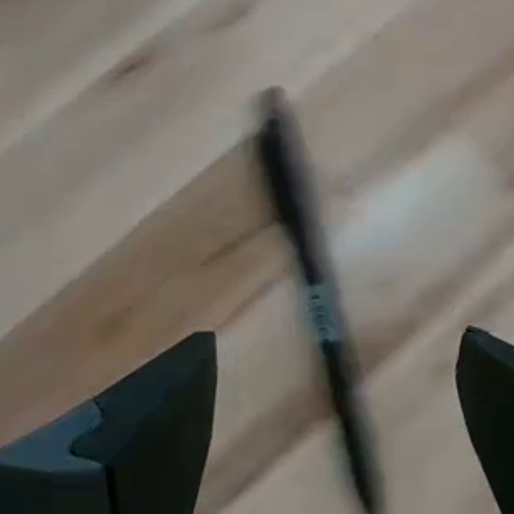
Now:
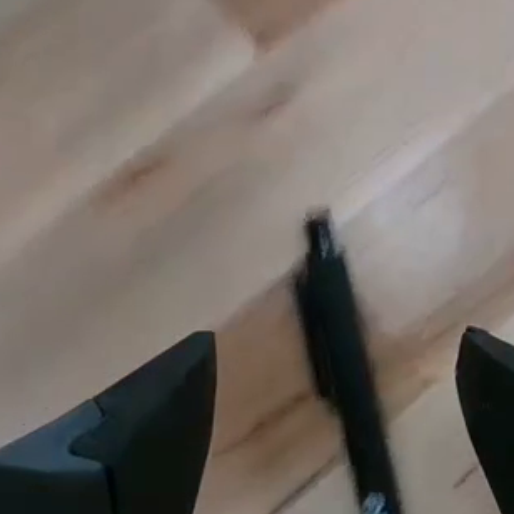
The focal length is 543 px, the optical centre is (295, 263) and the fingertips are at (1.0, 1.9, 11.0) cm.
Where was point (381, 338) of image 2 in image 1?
[324, 179]
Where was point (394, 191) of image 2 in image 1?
[328, 75]
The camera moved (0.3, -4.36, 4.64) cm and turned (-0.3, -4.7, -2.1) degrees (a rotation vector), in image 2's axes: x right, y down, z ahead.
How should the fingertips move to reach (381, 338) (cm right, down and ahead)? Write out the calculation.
Same point in image 1: (324, 179)
Lens distortion: small
With the camera's turn undone = (324, 179) rotated by (0.3, 4.7, 2.1) degrees = (372, 177)
Disparity in y = 177 − 338 = -161 px
Pixels from centre = 177 − 263 = -86 px
Depth = (focal length × move down − pixels from centre × move ahead) / disparity = (543 × (-4.36) − (-86) × 4.64) / (-161) = (-2367.48 − (-399.04)) / (-161) = -1968.44 / (-161) = 12.2 cm
Right of the camera = (x − centre x) × depth / focal length = (381 − 295) × 12.2 / 543 = 1.9 cm
Down from the camera = (y − centre y) × depth / focal length = (338 − 263) × 12.2 / 543 = 1.7 cm
Offset = (right, down, depth) − fingertips = (1.9, 1.7, 12.2) − (1.0, 1.9, 11.0) = (0.9, -0.2, 1.2) cm
Would closing now pinch that exact spot? maybe
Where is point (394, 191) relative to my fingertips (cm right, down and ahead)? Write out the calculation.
Same point in image 1: (328, 75)
Lens distortion: small
With the camera's turn undone = (328, 75) rotated by (0.3, 4.7, 2.1) degrees = (380, 72)
Disparity in y = 72 − 191 = -119 px
Pixels from centre = 72 − 263 = -191 px
Depth = (focal length × move down − pixels from centre × move ahead) / disparity = (543 × (-4.36) − (-191) × 4.64) / (-119) = (-2367.48 − (-886.24)) / (-119) = -1481.24 / (-119) = 12.4 cm
Right of the camera = (x − centre x) × depth / focal length = (394 − 295) × 12.4 / 543 = 2.3 cm
Down from the camera = (y − centre y) × depth / focal length = (191 − 263) × 12.4 / 543 = -1.6 cm
Offset = (right, down, depth) − fingertips = (2.3, -1.6, 12.4) − (1.0, 1.9, 11.0) = (1.3, -3.5, 1.4) cm
Would closing now pinch that exact spot? no
